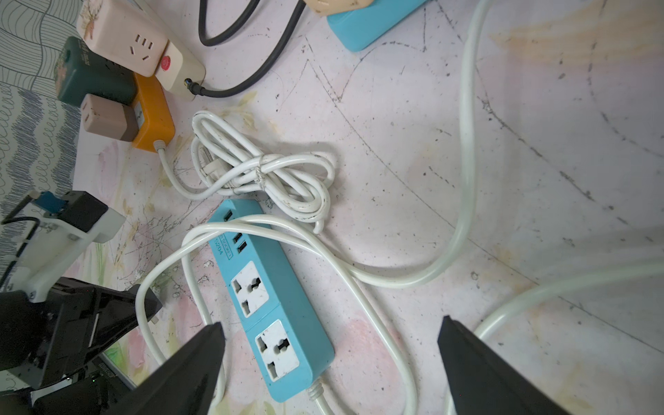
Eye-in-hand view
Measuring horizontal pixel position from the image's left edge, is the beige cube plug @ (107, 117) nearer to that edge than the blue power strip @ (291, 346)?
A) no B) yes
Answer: B) yes
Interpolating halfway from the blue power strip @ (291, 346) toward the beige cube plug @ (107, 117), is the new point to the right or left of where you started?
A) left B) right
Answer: A) left
